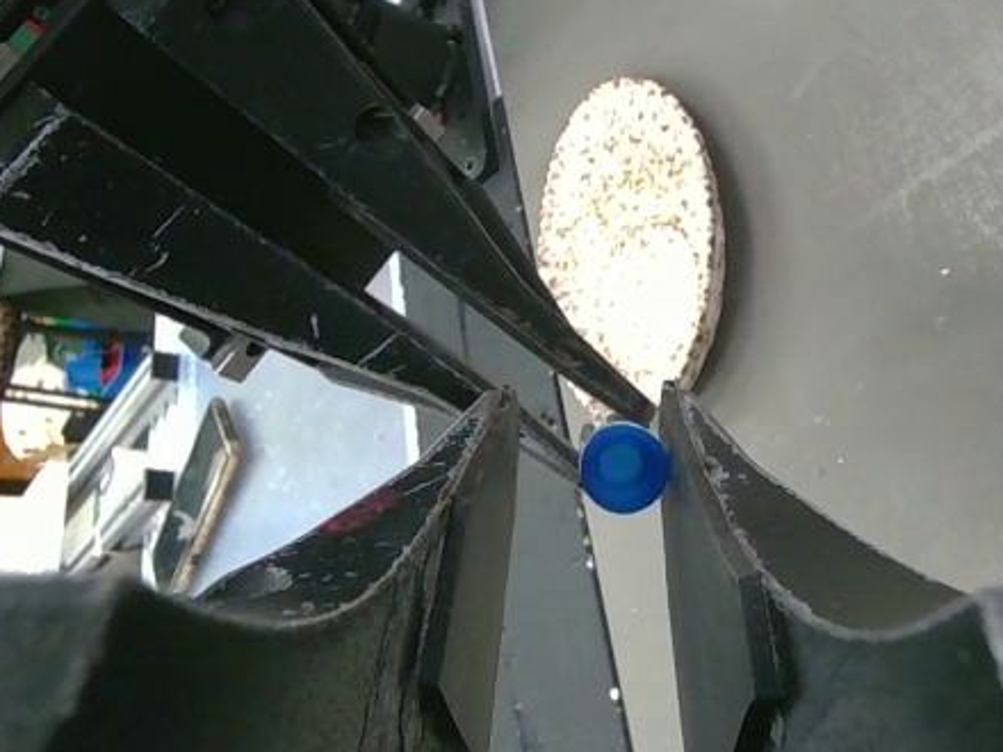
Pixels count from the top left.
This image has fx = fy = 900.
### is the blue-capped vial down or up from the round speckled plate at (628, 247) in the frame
down

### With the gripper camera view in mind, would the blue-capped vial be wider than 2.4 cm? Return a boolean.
false

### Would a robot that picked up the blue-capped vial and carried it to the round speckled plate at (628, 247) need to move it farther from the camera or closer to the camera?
farther

